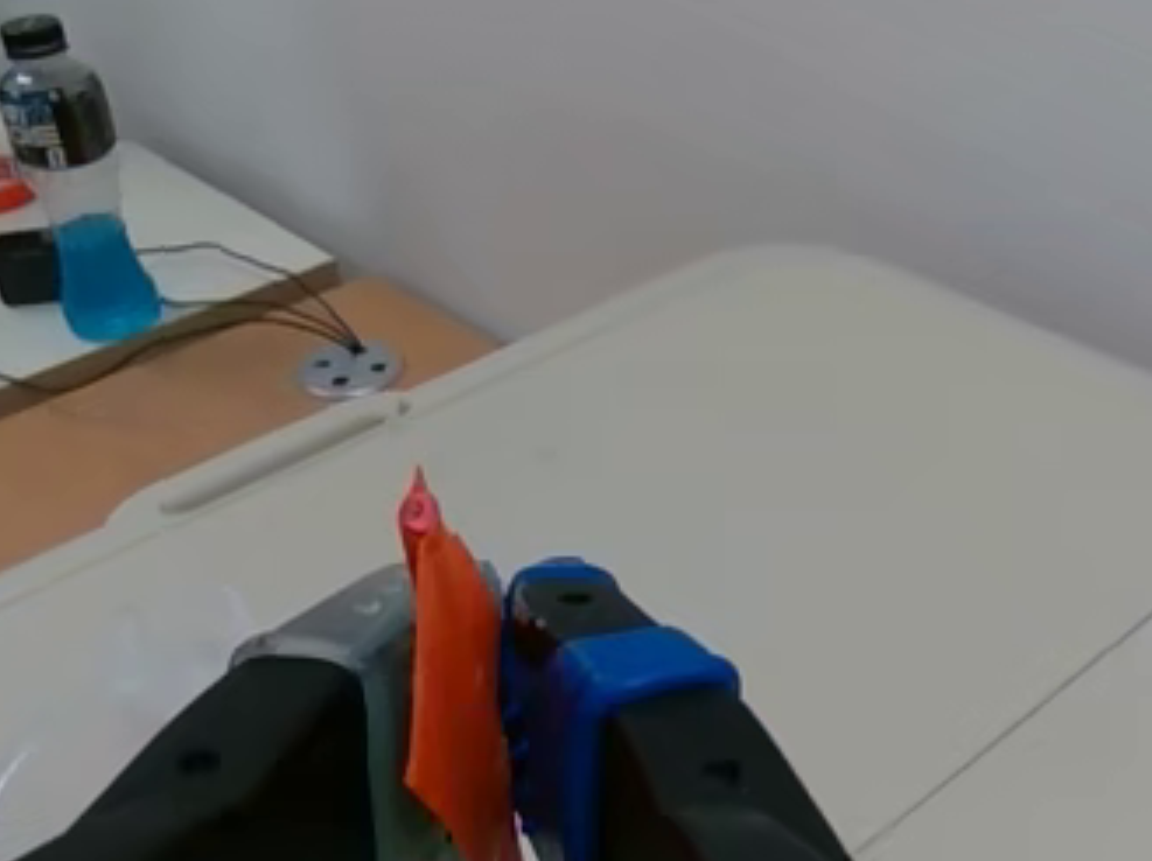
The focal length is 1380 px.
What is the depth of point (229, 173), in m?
1.187
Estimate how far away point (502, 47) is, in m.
0.839
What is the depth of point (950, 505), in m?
0.480
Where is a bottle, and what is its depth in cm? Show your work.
Pixel: (57, 110)
Opposite edges: (28, 20), (125, 334)
Span in the image = sqrt((125 - 28)^2 + (334 - 20)^2) = 329 px
Actual span: about 22.0 cm
Distance from the camera = focal length * actual span / span in the image = 1380 * 22.0 / 329 = 92.3 cm
